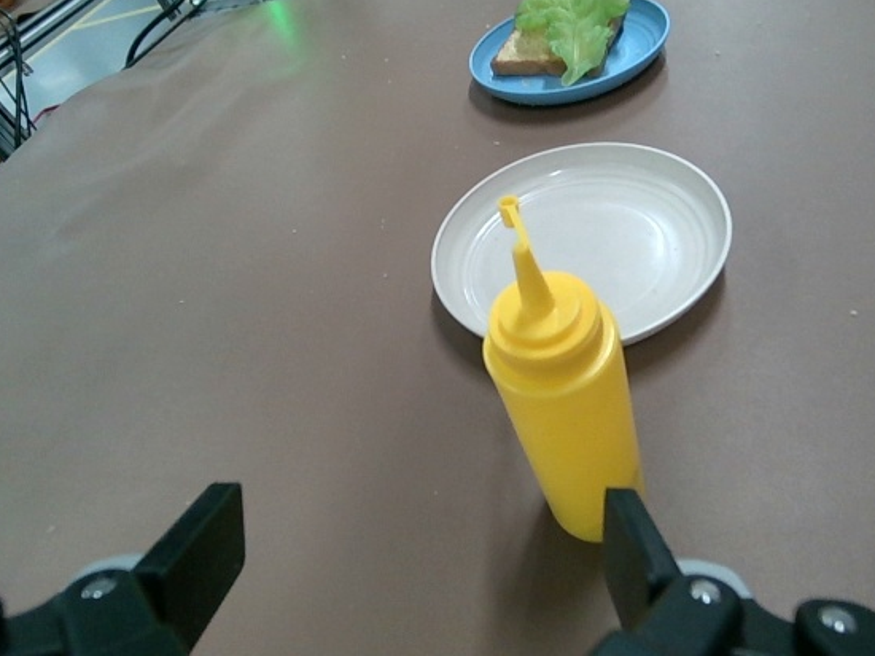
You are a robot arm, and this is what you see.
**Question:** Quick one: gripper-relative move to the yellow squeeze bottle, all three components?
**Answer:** Right 3.8 centimeters / up 3.4 centimeters / forward 3.8 centimeters.

